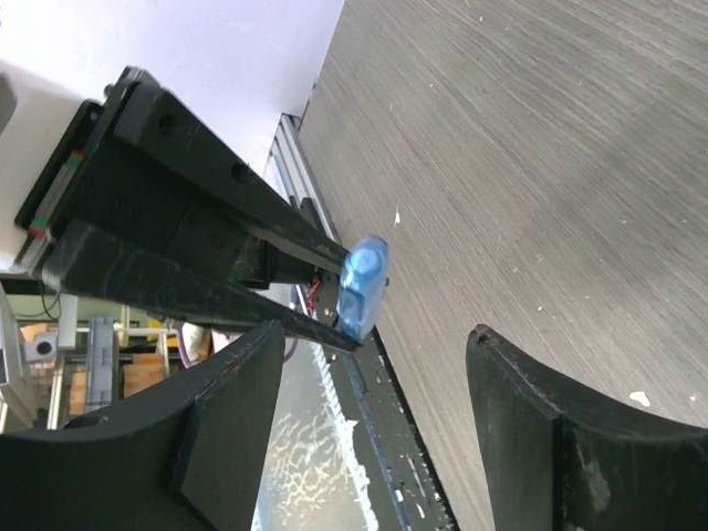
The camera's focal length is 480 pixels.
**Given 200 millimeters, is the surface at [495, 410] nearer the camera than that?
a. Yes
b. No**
a

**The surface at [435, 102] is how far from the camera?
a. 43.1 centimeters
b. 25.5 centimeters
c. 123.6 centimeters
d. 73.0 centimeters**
a

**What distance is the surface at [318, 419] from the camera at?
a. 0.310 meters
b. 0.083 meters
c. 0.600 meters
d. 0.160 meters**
c

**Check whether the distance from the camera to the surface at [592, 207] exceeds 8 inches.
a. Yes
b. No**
a

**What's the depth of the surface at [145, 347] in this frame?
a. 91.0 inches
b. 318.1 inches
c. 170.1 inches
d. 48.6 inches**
c

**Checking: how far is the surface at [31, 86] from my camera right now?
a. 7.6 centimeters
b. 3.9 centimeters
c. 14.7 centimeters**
c

